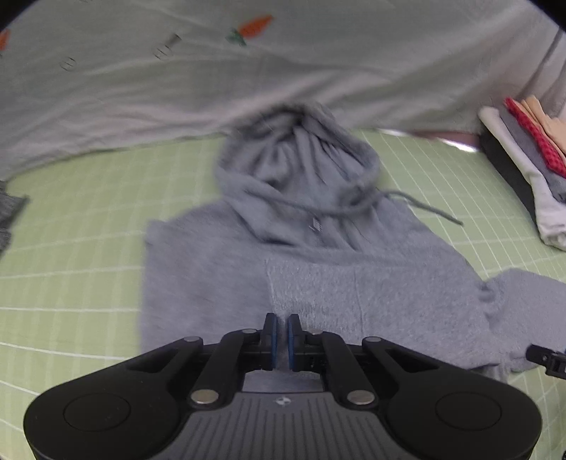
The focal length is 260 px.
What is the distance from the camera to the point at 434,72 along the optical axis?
0.332 metres

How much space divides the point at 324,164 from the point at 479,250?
0.242 meters

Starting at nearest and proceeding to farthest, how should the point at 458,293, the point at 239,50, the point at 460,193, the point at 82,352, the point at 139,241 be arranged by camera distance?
1. the point at 82,352
2. the point at 458,293
3. the point at 139,241
4. the point at 239,50
5. the point at 460,193

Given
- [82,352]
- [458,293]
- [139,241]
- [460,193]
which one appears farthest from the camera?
[460,193]

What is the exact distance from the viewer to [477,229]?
1.008ft

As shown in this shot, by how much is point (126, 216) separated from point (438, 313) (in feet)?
1.163

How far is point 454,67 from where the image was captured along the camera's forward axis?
315 mm

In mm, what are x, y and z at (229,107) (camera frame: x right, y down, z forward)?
(-87, -248, 381)

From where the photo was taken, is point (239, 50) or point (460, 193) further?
point (460, 193)

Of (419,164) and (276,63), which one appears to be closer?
(276,63)

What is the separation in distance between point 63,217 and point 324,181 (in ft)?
1.187

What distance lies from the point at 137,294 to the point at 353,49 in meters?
0.463

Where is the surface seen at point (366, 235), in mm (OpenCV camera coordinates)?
(86, -22, 262)

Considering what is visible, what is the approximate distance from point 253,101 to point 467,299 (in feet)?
1.356

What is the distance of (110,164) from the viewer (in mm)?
342

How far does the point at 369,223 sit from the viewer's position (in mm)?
272

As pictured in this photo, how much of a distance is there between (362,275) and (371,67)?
0.370 meters

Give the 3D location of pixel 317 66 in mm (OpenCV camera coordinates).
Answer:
(58, -313, 348)

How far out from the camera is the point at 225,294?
0.220 m

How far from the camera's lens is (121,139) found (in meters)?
0.366

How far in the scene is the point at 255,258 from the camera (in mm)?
242

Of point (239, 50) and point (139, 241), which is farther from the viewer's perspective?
point (239, 50)

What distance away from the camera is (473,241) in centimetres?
29.2
